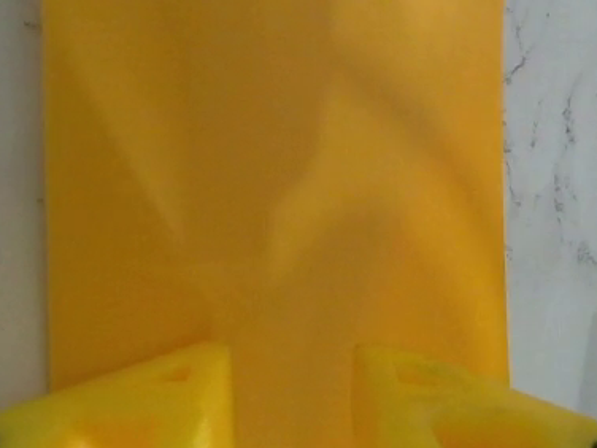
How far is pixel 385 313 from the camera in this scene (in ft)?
0.397

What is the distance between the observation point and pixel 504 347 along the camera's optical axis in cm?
16.1

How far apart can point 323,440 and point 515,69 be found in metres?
0.089

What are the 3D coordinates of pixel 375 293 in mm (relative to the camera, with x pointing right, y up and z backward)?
(14, -13, -117)

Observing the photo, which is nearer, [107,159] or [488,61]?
[107,159]

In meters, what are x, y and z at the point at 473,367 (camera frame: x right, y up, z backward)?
(0.042, -0.034, -0.152)

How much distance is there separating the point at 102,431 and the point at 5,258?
0.074 ft

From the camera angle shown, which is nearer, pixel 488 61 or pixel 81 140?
pixel 81 140

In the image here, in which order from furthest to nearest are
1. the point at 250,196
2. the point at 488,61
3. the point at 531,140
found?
1. the point at 531,140
2. the point at 488,61
3. the point at 250,196

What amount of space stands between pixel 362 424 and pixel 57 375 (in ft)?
0.142

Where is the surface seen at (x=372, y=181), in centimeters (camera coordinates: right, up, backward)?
(1.3, 0.7, -10.9)

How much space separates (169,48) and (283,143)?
24 millimetres

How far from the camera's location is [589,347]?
0.729 ft

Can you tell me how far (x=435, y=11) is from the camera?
11.0 centimetres

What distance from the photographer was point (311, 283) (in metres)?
0.104

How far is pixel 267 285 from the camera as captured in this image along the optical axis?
0.097m

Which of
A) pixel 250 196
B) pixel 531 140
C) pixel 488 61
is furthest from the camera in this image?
pixel 531 140

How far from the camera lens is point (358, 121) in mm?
102

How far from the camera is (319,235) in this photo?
0.102m

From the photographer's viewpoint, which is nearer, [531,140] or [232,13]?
[232,13]

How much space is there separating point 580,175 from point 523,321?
0.149 feet

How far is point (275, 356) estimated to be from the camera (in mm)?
102

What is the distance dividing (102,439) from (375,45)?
0.231 ft
